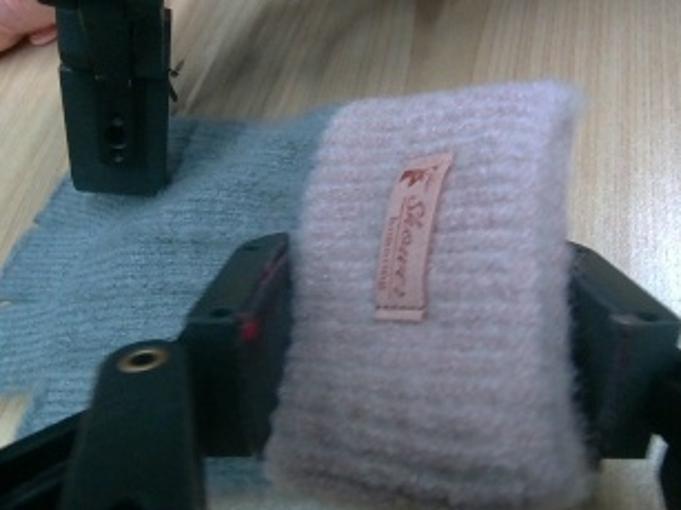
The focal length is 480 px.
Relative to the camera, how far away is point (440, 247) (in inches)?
3.34

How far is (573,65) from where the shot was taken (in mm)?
131

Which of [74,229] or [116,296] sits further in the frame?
[74,229]

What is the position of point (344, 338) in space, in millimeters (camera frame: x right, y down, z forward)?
(1, 15, 88)

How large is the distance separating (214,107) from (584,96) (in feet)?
0.40

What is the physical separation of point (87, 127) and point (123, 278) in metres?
0.04

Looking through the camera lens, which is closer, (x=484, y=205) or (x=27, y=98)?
(x=484, y=205)

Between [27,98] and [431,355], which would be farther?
[27,98]

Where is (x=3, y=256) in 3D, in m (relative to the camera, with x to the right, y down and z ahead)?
(-0.119, 0.000, 0.176)

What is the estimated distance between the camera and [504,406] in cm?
7.3

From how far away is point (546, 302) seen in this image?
0.08 m

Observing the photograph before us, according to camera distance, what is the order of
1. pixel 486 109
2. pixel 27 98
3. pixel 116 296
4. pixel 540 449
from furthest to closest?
pixel 27 98
pixel 116 296
pixel 486 109
pixel 540 449

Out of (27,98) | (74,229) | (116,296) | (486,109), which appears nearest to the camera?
(486,109)

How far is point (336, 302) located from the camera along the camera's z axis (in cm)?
9.2

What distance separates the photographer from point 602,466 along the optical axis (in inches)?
3.00

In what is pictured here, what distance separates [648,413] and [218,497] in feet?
0.26

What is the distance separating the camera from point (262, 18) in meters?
0.19

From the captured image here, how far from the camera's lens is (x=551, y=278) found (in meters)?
0.08

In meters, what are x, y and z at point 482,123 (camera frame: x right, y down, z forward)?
(0.028, -0.026, 0.094)

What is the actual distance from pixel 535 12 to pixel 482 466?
0.440ft

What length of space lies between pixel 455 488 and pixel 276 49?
0.514 ft

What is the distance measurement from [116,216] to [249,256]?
0.07 metres

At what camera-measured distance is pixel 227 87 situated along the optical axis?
17.7 cm
